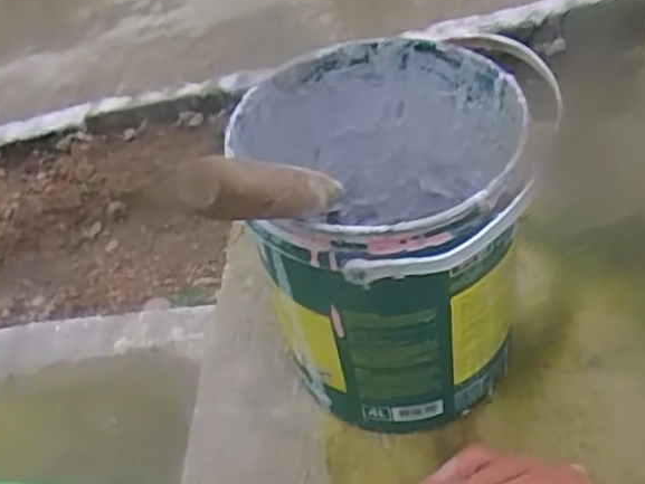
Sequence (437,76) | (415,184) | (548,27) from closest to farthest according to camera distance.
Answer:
(437,76), (415,184), (548,27)

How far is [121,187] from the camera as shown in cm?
166.2

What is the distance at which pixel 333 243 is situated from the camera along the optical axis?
34.1 centimetres

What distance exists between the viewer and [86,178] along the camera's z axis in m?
1.715

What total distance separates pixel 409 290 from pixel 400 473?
6.35 inches

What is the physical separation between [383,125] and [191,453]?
0.257 meters

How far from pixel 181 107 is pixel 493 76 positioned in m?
1.443

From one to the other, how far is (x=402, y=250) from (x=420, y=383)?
129 millimetres

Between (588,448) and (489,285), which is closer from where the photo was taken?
(489,285)

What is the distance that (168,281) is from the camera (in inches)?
57.05

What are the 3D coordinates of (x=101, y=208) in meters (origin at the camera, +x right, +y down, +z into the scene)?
(-0.504, -0.079, 1.660)

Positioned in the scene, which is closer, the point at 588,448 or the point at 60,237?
the point at 588,448

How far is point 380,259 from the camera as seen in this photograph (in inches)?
13.25

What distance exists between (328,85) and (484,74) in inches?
4.06

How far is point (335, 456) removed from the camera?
0.475 meters

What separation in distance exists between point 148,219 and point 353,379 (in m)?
1.190

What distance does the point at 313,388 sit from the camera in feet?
1.574

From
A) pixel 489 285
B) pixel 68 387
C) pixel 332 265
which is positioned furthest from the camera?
pixel 68 387

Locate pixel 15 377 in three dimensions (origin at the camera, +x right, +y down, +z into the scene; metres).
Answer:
(-0.337, 0.148, 0.818)

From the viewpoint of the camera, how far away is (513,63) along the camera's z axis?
0.405m

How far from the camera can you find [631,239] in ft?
1.816

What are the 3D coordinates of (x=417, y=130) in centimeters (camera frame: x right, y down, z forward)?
(6.8, -7.9, 49.0)

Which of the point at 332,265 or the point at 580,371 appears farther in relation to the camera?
the point at 580,371
